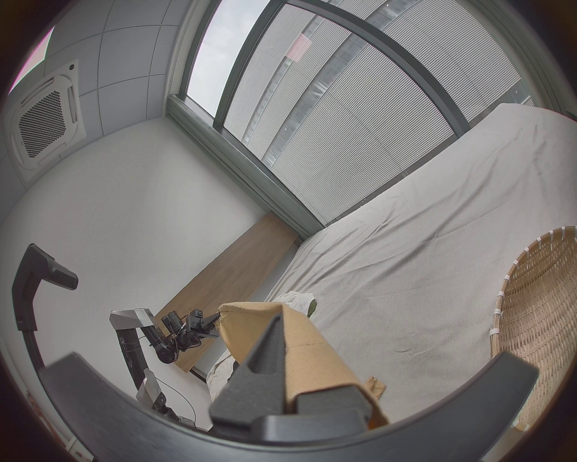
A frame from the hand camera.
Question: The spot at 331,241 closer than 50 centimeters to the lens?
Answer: no

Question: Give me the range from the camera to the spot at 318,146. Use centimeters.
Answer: 112.8

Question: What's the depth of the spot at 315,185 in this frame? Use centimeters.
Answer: 133.8

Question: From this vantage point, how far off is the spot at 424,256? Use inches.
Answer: 13.5

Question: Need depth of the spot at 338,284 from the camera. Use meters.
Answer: 0.586

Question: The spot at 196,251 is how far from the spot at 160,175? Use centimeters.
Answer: 82.1

